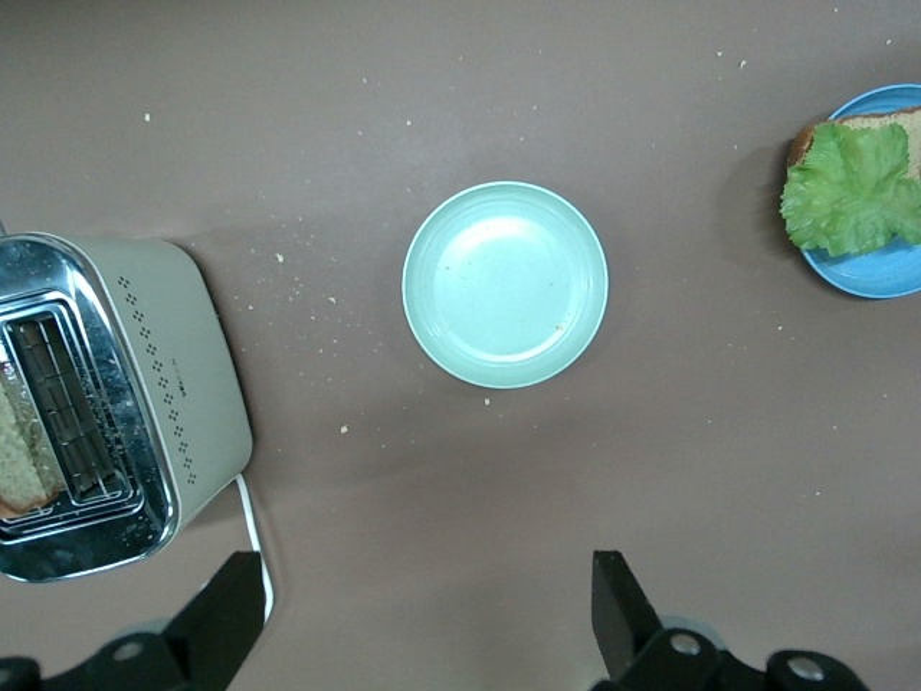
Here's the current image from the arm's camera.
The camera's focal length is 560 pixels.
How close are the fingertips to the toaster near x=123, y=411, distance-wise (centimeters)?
32.1 centimeters
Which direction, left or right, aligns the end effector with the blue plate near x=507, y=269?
right
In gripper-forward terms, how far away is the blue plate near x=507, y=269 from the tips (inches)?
15.7 inches
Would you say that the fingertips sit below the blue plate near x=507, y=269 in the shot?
yes
